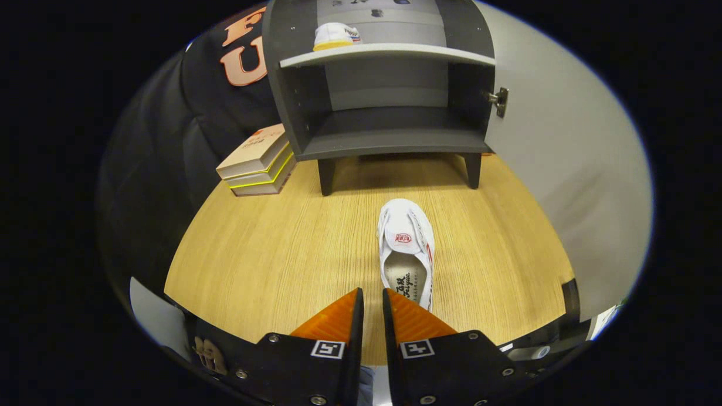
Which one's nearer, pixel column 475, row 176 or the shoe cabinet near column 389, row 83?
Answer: Pixel column 475, row 176 is nearer the lens.
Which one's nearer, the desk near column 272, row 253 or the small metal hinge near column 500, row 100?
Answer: The small metal hinge is nearer the lens.
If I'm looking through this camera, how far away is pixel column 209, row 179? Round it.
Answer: Roughly 74 cm from the viewpoint.
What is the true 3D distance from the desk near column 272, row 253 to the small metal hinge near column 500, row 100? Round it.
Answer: ~45 cm
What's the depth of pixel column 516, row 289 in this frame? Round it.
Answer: About 18 cm from the camera.
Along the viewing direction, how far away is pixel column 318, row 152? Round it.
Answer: Looks like 28 cm.
